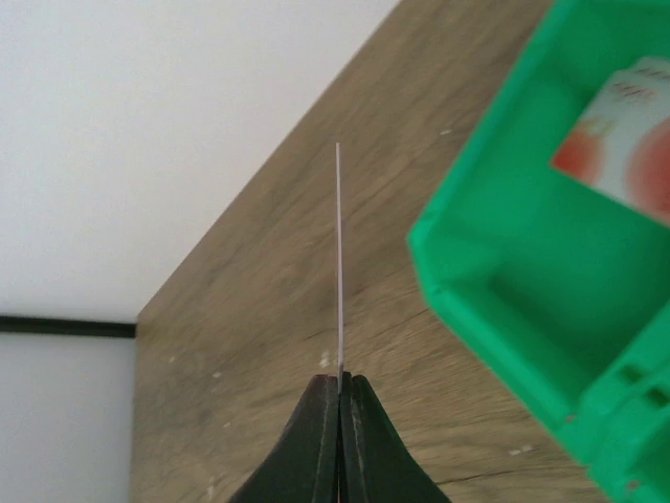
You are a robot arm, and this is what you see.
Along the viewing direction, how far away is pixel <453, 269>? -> Around 9.6 in.
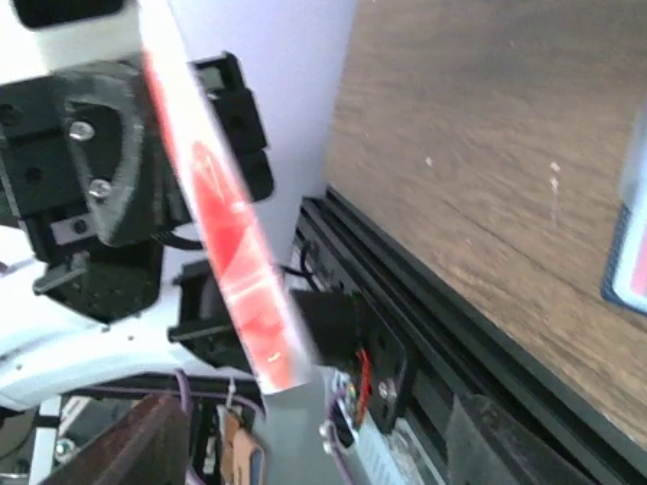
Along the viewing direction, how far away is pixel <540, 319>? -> Around 11.0 in.
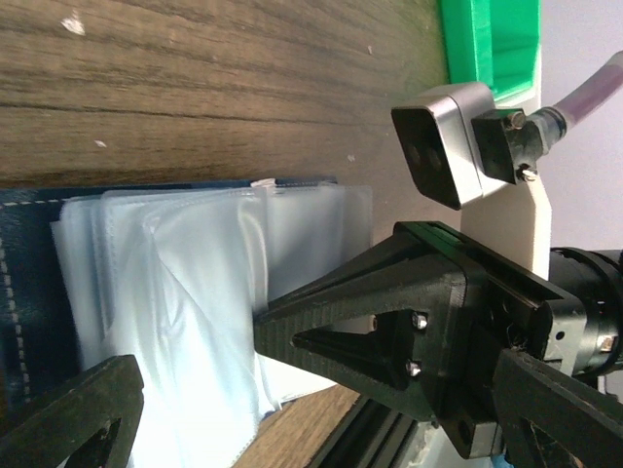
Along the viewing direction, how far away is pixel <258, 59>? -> Around 6.3 in.
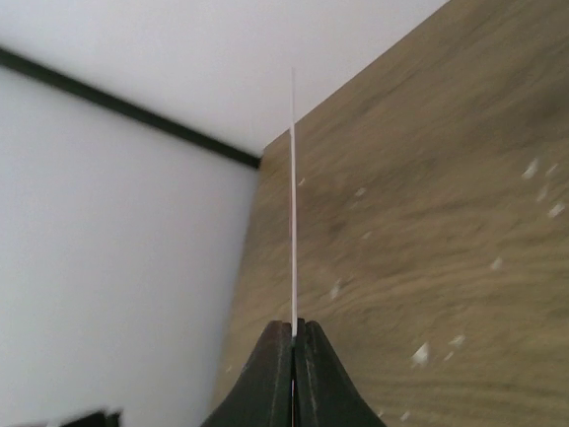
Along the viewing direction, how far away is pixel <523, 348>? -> Around 11.4 in.
